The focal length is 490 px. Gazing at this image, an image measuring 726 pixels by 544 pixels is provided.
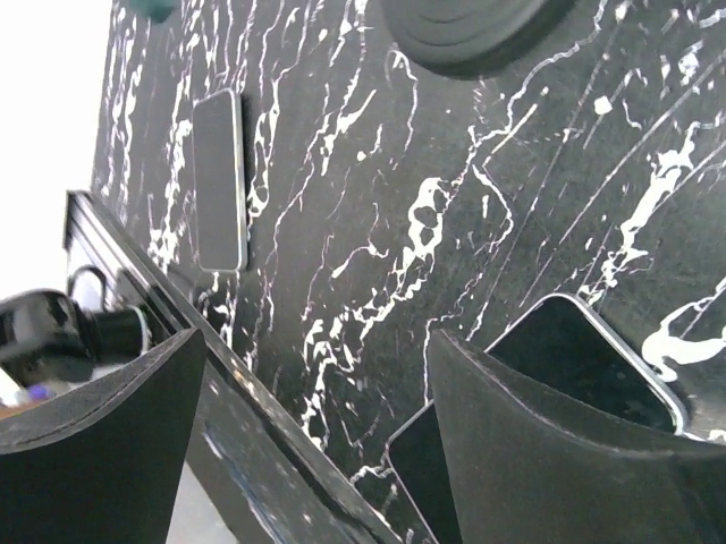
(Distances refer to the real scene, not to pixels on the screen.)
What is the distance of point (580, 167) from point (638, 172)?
0.022 metres

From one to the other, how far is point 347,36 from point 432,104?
0.085 metres

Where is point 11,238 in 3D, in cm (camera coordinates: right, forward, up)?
(-51.6, 67.4, 4.9)

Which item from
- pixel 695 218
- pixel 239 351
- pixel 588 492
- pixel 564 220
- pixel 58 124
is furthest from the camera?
pixel 58 124

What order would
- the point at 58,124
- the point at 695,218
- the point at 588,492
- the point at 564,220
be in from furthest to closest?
the point at 58,124 > the point at 564,220 > the point at 695,218 > the point at 588,492

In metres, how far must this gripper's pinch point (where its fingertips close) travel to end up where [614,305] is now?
0.133

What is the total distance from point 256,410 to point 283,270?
4.96 inches

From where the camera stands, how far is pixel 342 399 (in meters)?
0.324

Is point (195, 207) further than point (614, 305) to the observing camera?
Yes

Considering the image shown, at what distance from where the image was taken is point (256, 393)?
398 mm

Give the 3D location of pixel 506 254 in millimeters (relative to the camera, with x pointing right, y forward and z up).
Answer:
(68, 242, 8)

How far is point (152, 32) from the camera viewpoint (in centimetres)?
50.1

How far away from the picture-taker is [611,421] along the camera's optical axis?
8.6 cm

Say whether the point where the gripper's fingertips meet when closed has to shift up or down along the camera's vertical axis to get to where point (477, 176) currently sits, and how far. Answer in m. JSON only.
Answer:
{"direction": "up", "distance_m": 0.069}

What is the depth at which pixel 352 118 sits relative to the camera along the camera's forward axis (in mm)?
308

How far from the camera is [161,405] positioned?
10.4 centimetres

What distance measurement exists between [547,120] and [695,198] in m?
0.068

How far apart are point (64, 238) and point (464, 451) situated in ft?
2.594

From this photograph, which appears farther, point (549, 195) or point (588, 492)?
point (549, 195)

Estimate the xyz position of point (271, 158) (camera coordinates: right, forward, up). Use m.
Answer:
(-0.069, 0.366, 0.086)

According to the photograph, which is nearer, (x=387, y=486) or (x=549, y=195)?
(x=549, y=195)

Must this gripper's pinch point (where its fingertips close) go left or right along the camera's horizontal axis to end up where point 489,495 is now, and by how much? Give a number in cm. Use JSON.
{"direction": "right", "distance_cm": 3.9}

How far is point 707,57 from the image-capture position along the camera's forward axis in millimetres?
187

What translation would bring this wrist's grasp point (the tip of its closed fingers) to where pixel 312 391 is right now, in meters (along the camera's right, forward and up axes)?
(-0.022, 0.197, -0.063)

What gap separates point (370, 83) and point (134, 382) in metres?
0.247

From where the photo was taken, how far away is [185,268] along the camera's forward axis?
46.9 cm

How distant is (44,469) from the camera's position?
59mm
